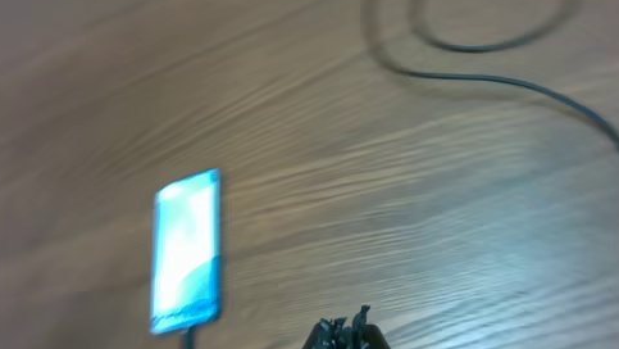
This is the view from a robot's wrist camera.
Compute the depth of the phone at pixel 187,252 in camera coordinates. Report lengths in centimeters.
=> 41.7
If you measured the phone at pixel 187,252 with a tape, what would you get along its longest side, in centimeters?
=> 15.9
